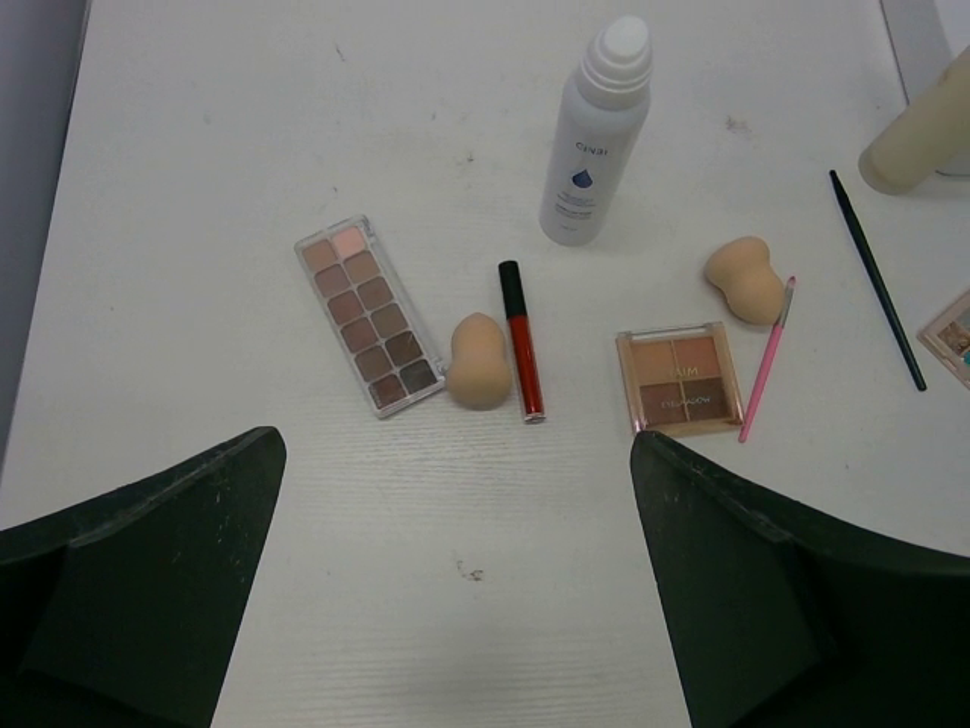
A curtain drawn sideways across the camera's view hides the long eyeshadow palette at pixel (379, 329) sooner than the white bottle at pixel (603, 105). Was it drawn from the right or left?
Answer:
left
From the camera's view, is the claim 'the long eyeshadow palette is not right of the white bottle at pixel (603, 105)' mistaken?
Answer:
no
